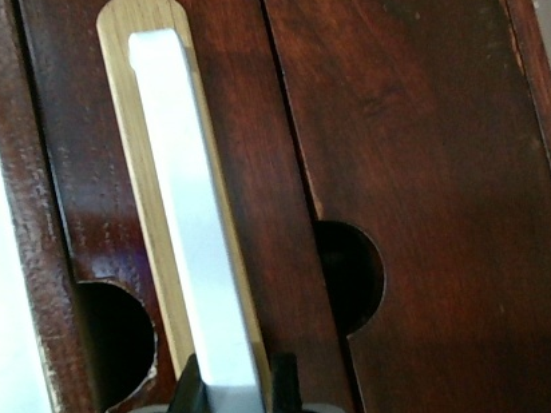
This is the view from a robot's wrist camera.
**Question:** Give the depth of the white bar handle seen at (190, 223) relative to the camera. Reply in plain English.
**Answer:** The image puts the white bar handle seen at (190, 223) at a depth of 5.7 inches.

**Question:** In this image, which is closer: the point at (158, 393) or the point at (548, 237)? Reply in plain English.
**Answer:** Comparing the point at (158, 393) with the point at (548, 237), the nearer to the camera is the point at (158, 393).

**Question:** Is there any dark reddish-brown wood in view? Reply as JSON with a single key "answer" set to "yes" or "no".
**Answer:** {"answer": "yes"}

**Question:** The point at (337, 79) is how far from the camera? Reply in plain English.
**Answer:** The image puts the point at (337, 79) at a depth of 7.4 inches.

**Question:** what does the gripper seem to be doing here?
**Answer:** It seems to be gripping or reaching for the long white bar that lies along the pale wooden strip.

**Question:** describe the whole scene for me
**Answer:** A close view of dark reddish-brown wooden panels with rounded cutouts along their edges. A long white bar lies along a pale wooden strip with a rounded end, running diagonally over the panels. Black gripper tips show at the bottom edge, around the lower end of the bar.

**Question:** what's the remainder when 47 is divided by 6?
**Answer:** The remainder is 5, since 6 times 7 is 42.

